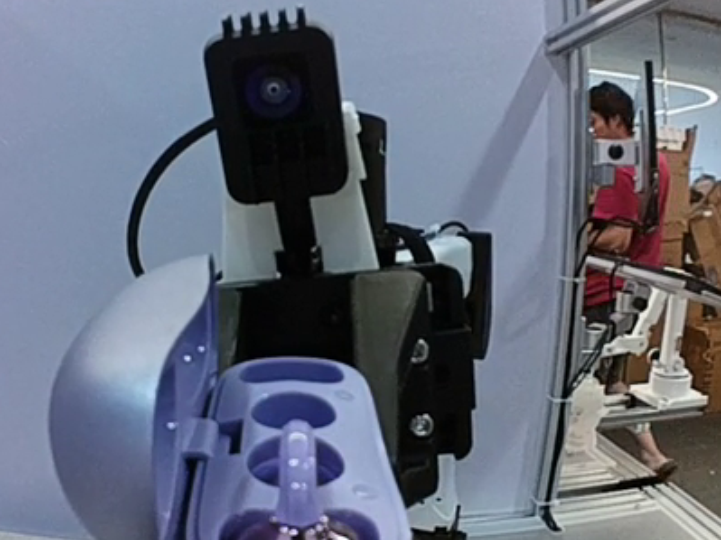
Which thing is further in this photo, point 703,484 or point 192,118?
point 703,484

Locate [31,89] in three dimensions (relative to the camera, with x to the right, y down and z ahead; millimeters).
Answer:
(-455, -251, 746)

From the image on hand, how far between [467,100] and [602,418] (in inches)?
33.37

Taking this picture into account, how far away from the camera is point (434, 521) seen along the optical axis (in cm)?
61.8

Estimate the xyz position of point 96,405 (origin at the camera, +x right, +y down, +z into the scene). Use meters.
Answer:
(-0.030, 0.016, 0.066)

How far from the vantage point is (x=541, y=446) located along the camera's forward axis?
0.912 m

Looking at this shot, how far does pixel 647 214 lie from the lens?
750 millimetres

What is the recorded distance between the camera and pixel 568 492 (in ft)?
3.263

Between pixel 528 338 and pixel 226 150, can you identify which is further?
pixel 528 338

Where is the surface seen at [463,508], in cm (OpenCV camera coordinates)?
(16.7, 37.4, 91.5)

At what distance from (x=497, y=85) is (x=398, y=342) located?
2.522 ft

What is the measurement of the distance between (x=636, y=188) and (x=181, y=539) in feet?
2.896

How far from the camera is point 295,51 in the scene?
154 mm

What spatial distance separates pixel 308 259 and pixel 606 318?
876 mm

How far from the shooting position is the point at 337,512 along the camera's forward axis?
0.226ft

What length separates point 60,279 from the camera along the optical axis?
784mm

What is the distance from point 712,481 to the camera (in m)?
2.614

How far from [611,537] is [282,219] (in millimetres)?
882

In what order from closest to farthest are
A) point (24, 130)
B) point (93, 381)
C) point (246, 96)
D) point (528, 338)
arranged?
1. point (93, 381)
2. point (246, 96)
3. point (24, 130)
4. point (528, 338)

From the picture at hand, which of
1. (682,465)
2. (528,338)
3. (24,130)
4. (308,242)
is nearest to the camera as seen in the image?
(308,242)

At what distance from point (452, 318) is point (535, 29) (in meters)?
0.777

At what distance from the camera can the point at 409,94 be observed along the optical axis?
2.692 ft
